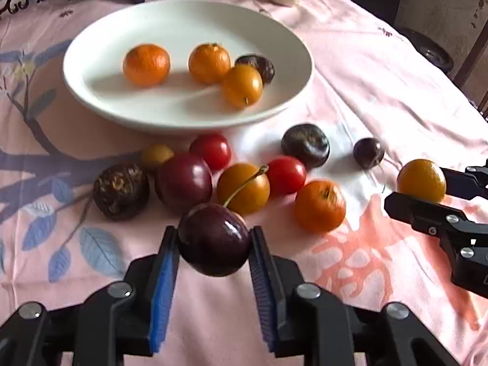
Is the dark plum at (213, 238) too wide to grasp if the fingers open to 0.05 meters? Answer yes or no.
Answer:
No
Which way does the dark plum at (213, 238) have to go in the picture to reach the white plate at (178, 104)? Up or down?
Answer:
Up
Thinking about the dark plum at (213, 238), would the white plate at (178, 104) need to go farther away from the camera or closer to the camera to end up in the same spot?
Answer:
Closer
